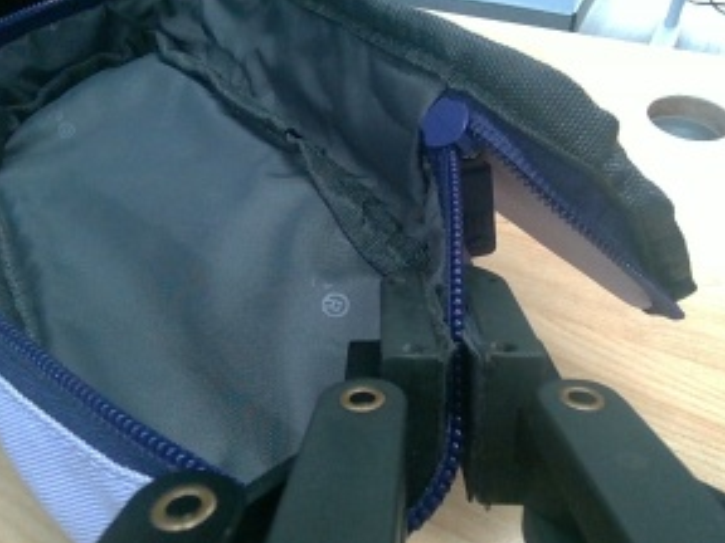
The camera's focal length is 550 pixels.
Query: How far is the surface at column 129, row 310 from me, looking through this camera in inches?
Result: 5.8
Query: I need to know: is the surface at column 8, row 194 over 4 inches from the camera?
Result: Yes.
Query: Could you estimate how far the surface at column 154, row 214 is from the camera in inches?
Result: 6.9
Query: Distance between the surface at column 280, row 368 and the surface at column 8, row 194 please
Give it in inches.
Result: 5.6
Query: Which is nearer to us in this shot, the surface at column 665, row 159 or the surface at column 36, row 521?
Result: surface at column 36, row 521
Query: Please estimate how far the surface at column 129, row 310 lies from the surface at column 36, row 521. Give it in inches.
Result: 4.2
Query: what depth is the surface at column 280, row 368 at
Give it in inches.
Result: 4.6
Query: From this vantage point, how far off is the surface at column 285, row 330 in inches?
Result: 4.8
